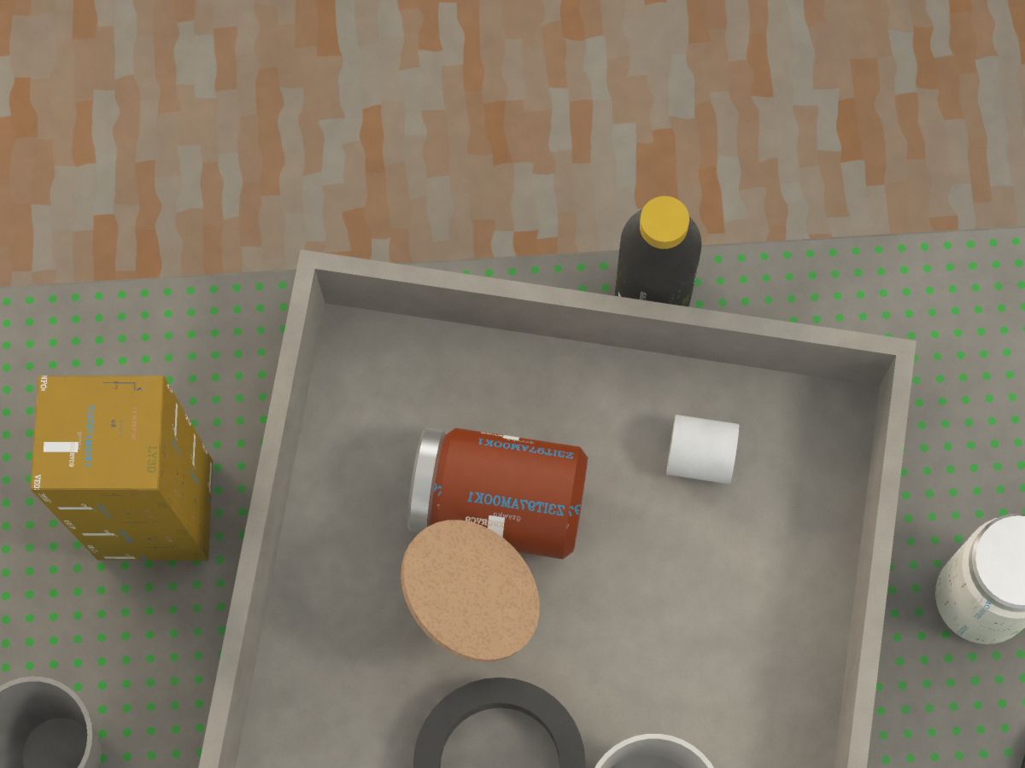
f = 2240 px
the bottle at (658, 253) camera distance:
5 ft
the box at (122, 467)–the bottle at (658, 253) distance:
1 ft
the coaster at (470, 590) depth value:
5 ft
